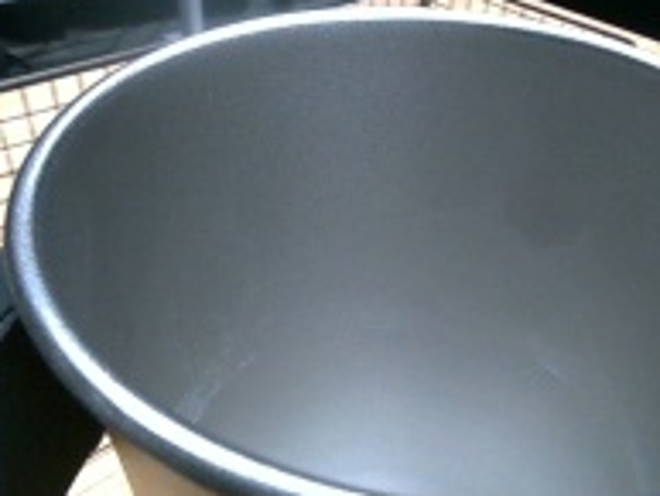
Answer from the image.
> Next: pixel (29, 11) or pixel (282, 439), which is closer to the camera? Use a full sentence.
When pixel (29, 11) and pixel (282, 439) are compared by distance to the camera, the closer is pixel (282, 439).
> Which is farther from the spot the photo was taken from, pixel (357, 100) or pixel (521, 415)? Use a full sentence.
Out of pixel (357, 100) and pixel (521, 415), the one further from the camera is pixel (521, 415).
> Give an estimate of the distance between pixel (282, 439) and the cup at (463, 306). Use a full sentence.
The cup at (463, 306) lies at a distance from pixel (282, 439) of about 3.9 centimetres.
